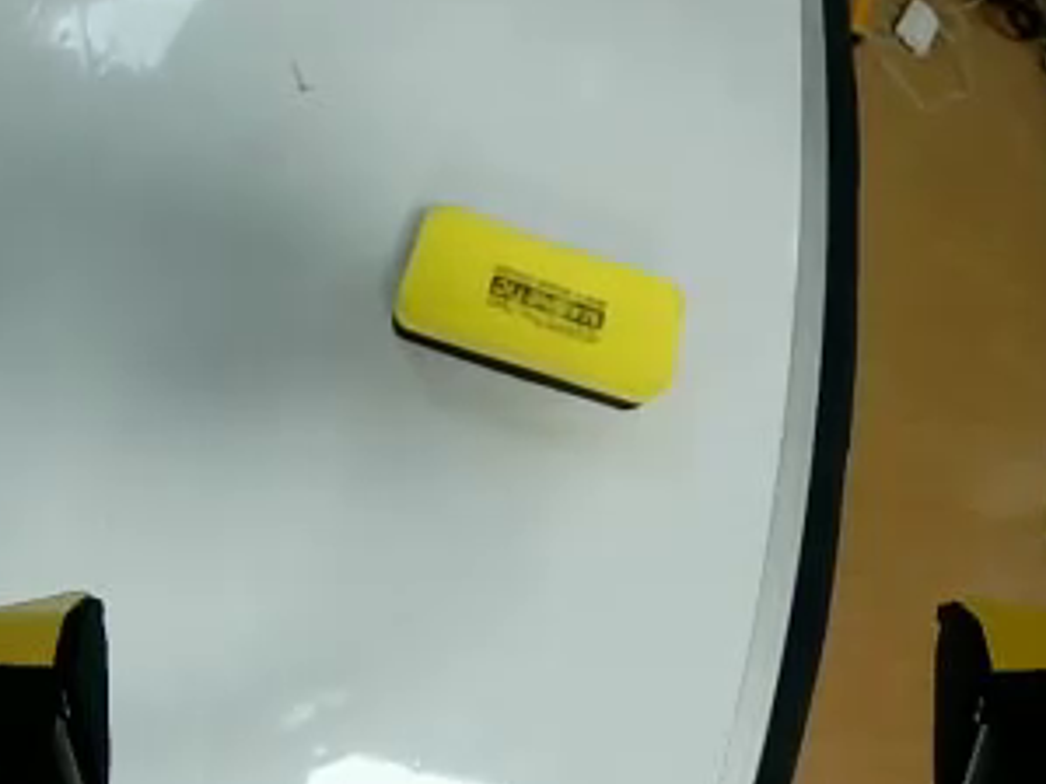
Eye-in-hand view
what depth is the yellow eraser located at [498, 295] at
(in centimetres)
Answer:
28 cm
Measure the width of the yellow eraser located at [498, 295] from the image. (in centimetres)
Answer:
5 cm
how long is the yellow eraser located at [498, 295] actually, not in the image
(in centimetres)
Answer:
11 cm
